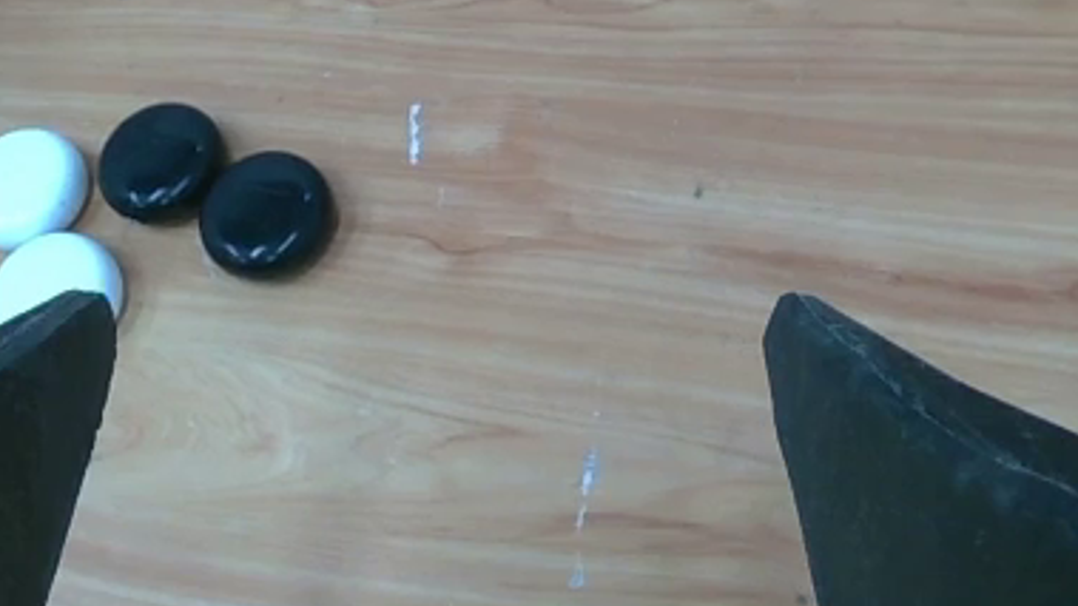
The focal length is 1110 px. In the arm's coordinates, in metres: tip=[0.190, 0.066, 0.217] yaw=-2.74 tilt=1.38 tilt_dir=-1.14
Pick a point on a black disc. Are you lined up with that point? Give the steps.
Black disc: at (268, 214)
Spot straight below the gripper: (589, 588)
Offset right in the image: about -0.105 m
Offset up in the image: about 0.125 m
Image right, in the arm's axes = (cos(yaw), sin(yaw)) = (cos(-2.74), sin(-2.74)) = (-0.920, -0.391)
Image up, in the arm's axes = (-sin(yaw), cos(yaw)) = (0.391, -0.920)
Move = offset right * image right + offset up * image up = -0.105 * (-0.920, -0.391) + 0.125 * (0.391, -0.920) = (0.145, -0.074) m
New position = tip + move = (0.190, 0.066) + (0.145, -0.074) = (0.335, -0.008) m
Length of the move = sqrt(0.145^2 + (-0.074)^2) = 0.163 m
Lined up (within 0.02 m)? 0.163 >= 0.02, so no
